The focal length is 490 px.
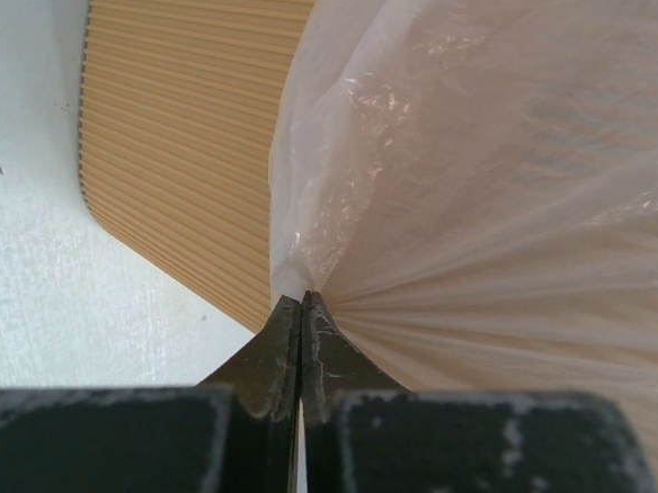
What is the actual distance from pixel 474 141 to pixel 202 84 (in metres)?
0.10

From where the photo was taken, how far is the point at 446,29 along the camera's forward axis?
162mm

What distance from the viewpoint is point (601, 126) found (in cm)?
16.1

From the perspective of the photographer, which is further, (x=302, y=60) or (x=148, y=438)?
(x=302, y=60)

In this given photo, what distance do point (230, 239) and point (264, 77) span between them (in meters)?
0.06

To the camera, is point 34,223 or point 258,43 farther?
point 34,223

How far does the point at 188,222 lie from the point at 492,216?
0.12m

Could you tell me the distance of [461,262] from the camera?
0.565ft

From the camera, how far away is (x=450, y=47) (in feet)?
0.54

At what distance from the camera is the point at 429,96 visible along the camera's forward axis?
0.556 feet

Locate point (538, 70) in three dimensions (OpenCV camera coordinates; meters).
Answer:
(0.068, -0.057, 0.159)

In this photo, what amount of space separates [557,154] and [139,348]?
0.28 meters

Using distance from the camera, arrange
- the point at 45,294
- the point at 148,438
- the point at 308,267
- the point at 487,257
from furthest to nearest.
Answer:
the point at 45,294
the point at 487,257
the point at 308,267
the point at 148,438

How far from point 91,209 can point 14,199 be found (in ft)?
0.12

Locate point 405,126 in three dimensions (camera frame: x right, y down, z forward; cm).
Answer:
(2.7, -4.2, 17.2)

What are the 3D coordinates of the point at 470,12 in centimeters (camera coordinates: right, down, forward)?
(4.7, -7.8, 16.1)

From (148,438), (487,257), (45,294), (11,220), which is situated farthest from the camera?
(45,294)

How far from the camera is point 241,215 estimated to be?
0.18 metres

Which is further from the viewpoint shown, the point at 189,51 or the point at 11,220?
the point at 11,220

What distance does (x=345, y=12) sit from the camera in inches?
5.99

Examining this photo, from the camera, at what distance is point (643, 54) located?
0.15 m

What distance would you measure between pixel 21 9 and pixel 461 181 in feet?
0.62

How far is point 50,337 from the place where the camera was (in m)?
0.26
